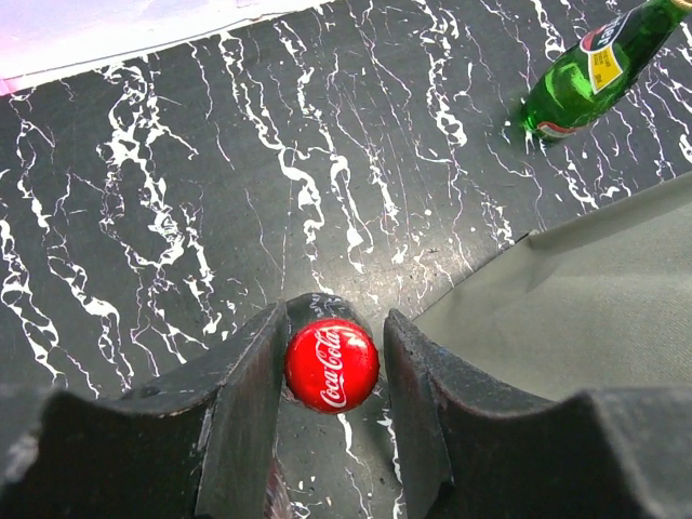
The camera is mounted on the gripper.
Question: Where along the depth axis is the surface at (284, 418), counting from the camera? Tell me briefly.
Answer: The depth is 0.385 m.

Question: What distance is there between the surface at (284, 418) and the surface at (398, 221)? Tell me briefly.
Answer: ~0.217 m

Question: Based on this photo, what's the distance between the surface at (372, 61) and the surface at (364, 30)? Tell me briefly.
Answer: About 0.037 m apart.

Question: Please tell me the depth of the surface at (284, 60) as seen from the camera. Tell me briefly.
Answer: The surface at (284, 60) sits about 0.441 m away.

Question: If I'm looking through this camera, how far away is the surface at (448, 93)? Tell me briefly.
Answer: 0.452 m, roughly.

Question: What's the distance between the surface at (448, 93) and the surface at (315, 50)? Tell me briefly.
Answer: They're about 0.149 m apart.

